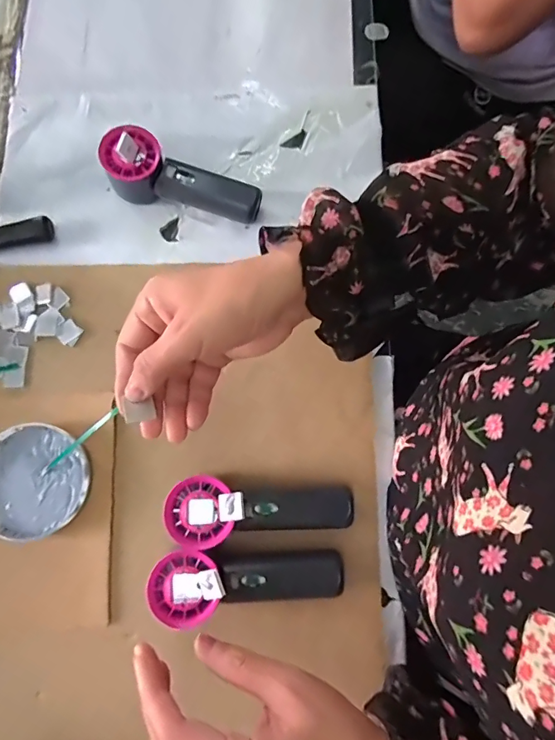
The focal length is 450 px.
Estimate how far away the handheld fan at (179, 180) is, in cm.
44.6
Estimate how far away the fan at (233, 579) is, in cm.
36.9
